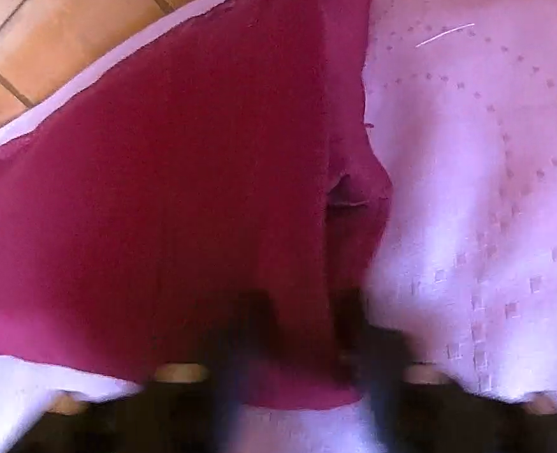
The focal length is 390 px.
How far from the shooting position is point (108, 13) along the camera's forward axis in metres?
0.505

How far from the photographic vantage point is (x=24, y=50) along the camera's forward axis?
55.2 centimetres

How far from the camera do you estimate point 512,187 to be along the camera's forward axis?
4.55 inches

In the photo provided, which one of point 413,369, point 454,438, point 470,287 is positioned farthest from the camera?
point 470,287

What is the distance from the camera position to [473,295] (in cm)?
10.6

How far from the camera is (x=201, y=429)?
0.237 feet

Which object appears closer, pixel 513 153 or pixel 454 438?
pixel 454 438

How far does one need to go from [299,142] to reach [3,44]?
0.724 metres

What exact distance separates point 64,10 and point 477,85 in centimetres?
62.5

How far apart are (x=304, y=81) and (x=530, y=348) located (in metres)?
0.113

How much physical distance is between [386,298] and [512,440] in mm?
63

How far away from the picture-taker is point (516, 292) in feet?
0.327

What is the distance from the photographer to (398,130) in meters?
0.149

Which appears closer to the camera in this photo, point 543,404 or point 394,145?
point 543,404

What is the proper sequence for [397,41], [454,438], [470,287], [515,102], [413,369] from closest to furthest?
[454,438], [413,369], [470,287], [515,102], [397,41]

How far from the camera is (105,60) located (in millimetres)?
511

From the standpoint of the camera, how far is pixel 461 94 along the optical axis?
144mm

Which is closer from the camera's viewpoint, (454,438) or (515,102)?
(454,438)

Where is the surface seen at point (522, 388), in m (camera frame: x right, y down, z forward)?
(0.067, 0.046, 0.087)

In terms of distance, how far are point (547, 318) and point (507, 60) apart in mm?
114

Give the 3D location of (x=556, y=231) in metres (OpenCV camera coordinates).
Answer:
(0.087, 0.003, 0.101)

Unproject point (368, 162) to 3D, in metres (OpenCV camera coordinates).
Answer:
(0.032, -0.023, 0.137)

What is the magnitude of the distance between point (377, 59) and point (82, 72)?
0.558 metres
